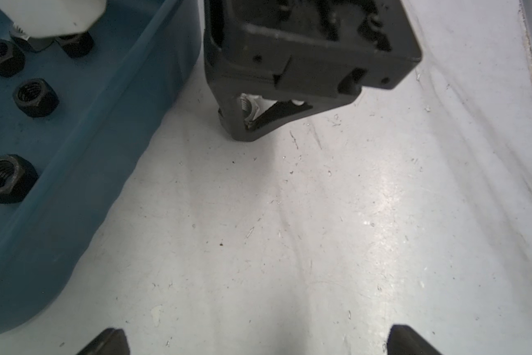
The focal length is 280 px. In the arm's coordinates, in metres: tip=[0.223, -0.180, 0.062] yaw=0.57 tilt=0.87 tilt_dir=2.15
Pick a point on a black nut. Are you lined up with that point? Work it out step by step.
Black nut: at (9, 176)
Where the gripper would land, going straight down: (246, 325)
Offset right in the image ~ -0.135 m
Offset up in the image ~ 0.072 m
Image right, in the arm's axes = (cos(yaw), sin(yaw)) = (cos(0.57), sin(0.57)) = (0.842, 0.540)
Image up, in the arm's axes = (-sin(yaw), cos(yaw)) = (-0.540, 0.842)
Move = offset right * image right + offset up * image up = -0.135 * (0.842, 0.540) + 0.072 * (-0.540, 0.842) = (-0.153, -0.012) m
Goal = tip + move = (0.223, -0.180) + (-0.153, -0.012) = (0.070, -0.192) m
Distance to move = sqrt((-0.153)**2 + (-0.012)**2) = 0.153 m
Lined up (within 0.02 m)? 0.153 >= 0.02, so no
